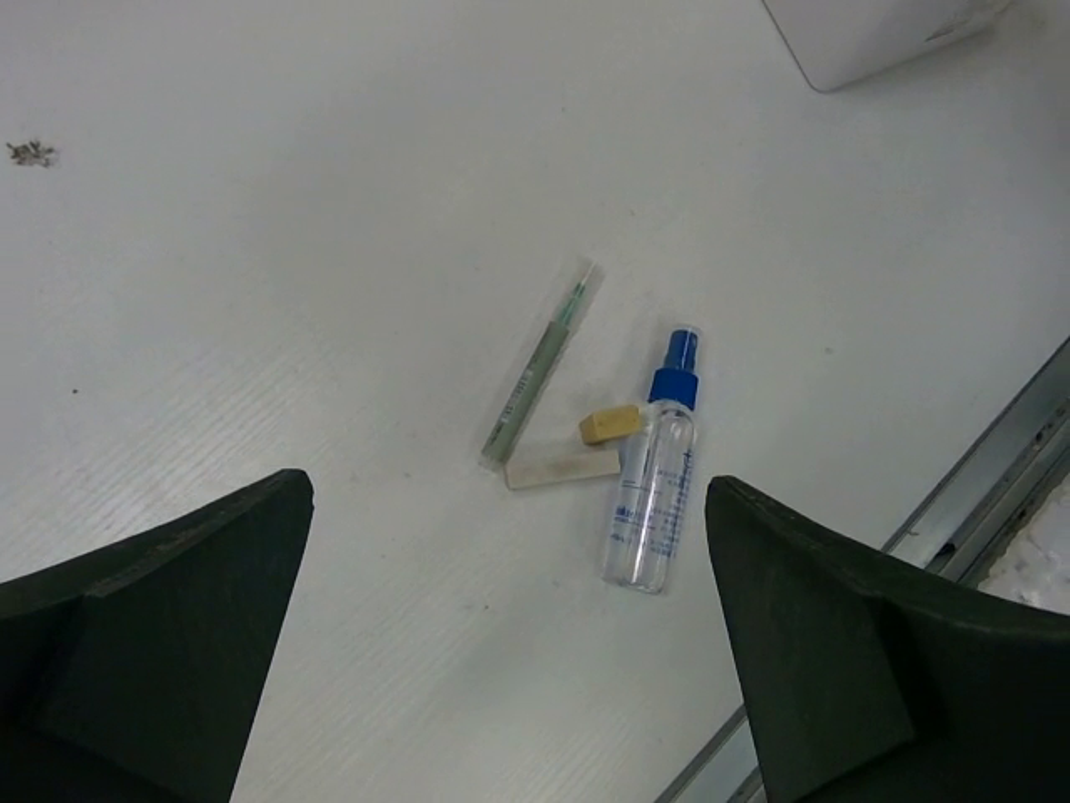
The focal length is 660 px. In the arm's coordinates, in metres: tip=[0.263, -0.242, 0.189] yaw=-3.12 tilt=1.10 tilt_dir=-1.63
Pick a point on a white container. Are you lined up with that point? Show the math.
White container: pixel (841, 40)
Going straight down, the gripper lands at: (466, 521)
Offset right in the image ≈ 0.191 m
Offset up in the image ≈ 0.252 m
Image right, in the arm's axes = (cos(yaw), sin(yaw)) = (cos(-3.12), sin(-3.12)) = (-1.000, -0.022)
Image up, in the arm's axes = (-sin(yaw), cos(yaw)) = (0.022, -1.000)
Move = offset right · image right + offset up · image up = 0.191 · (-1.000, -0.022) + 0.252 · (0.022, -1.000) = (-0.185, -0.256) m
Goal = tip + move = (0.263, -0.242) + (-0.185, -0.256) = (0.078, -0.498) m
Length of the move = √((-0.185)² + (-0.256)²) = 0.316 m
Lined up (within 0.02 m)? 0.316 ≥ 0.02, so no
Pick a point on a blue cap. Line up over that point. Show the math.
Blue cap: pixel (674, 383)
Going straight down, the gripper lands at: (466, 521)
Offset right in the image ≈ 0.096 m
Offset up in the image ≈ 0.065 m
Image right, in the arm's axes = (cos(yaw), sin(yaw)) = (cos(-3.12), sin(-3.12)) = (-1.000, -0.022)
Image up, in the arm's axes = (-sin(yaw), cos(yaw)) = (0.022, -1.000)
Move = offset right · image right + offset up · image up = 0.096 · (-1.000, -0.022) + 0.065 · (0.022, -1.000) = (-0.095, -0.067) m
Goal = tip + move = (0.263, -0.242) + (-0.095, -0.067) = (0.168, -0.309) m
Length of the move = √((-0.095)² + (-0.067)²) = 0.116 m
Lined up already (within 0.02 m)? 0.116 ≥ 0.02, so no
